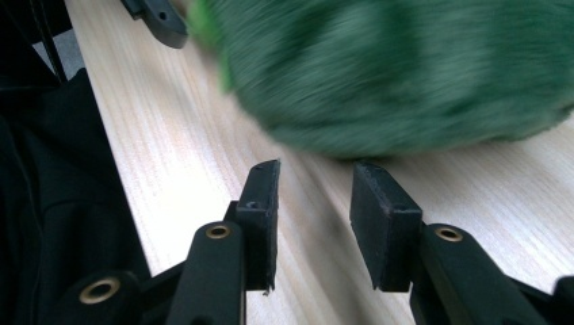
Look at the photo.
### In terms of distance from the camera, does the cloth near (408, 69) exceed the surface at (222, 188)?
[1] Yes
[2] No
2

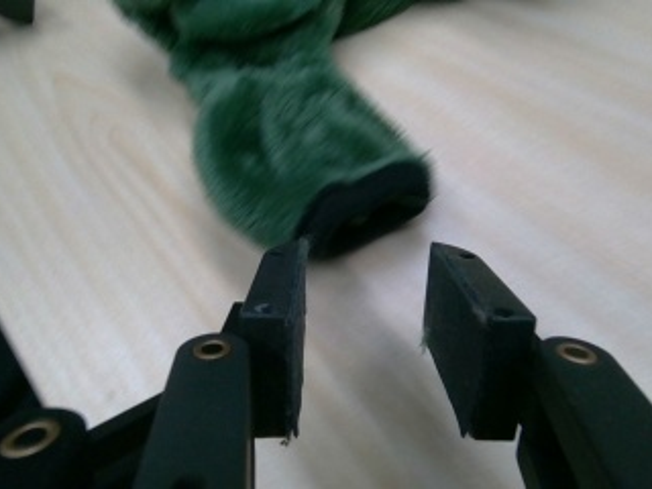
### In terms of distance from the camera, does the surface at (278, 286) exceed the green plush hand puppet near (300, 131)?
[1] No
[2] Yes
1

